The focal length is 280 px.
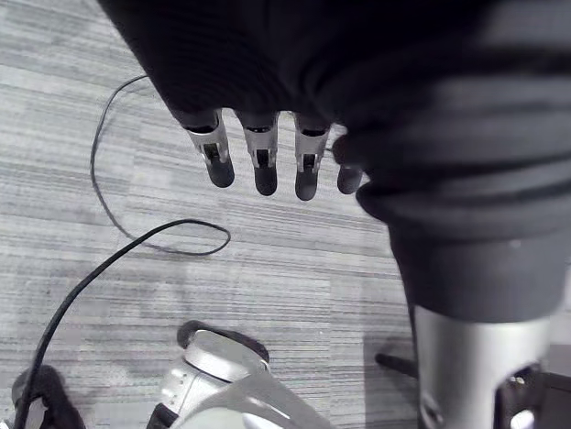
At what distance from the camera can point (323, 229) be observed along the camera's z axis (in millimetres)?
661

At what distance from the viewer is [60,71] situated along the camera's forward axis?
572mm

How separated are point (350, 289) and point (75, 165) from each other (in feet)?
2.065

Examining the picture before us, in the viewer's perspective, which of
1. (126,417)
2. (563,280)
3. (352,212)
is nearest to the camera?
(563,280)

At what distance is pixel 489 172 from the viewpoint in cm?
5.2

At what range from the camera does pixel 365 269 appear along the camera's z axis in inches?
26.43

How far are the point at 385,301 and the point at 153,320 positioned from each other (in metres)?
0.516

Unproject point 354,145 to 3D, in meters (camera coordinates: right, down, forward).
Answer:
(0.016, -0.016, 0.065)

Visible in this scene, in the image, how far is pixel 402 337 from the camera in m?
0.661

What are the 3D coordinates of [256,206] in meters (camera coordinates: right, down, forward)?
(-0.066, -0.016, 0.626)

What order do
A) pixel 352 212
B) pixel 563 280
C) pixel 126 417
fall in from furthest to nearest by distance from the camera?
pixel 352 212
pixel 126 417
pixel 563 280

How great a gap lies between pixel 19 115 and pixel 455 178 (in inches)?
29.34

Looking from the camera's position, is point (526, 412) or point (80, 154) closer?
point (526, 412)

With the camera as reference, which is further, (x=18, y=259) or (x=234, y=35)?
(x=18, y=259)

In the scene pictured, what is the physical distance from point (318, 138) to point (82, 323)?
57.4cm

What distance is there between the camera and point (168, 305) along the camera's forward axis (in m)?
0.538

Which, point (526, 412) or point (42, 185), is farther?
point (42, 185)

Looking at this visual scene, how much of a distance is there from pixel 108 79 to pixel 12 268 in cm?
40.2

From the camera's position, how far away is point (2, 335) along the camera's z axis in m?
0.462

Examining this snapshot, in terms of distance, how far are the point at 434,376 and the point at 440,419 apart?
0.015m

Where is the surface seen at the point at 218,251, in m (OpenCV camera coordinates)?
(-0.140, 0.079, 0.582)

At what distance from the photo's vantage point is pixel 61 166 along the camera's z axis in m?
0.542

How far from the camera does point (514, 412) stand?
0.070 m
